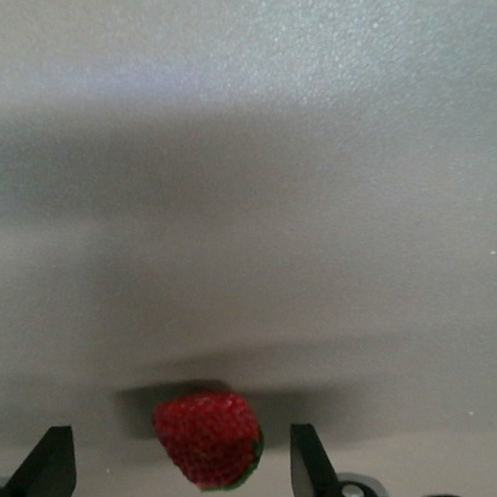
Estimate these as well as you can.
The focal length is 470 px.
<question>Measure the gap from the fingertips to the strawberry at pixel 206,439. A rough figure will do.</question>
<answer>That's about 2 cm.</answer>
